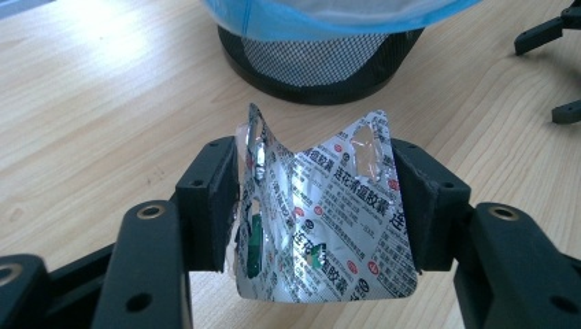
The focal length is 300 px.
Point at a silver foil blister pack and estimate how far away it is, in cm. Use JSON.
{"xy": [324, 251], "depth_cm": 9.4}
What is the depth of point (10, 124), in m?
0.231
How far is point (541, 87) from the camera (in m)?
0.309
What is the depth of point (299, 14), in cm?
15.0
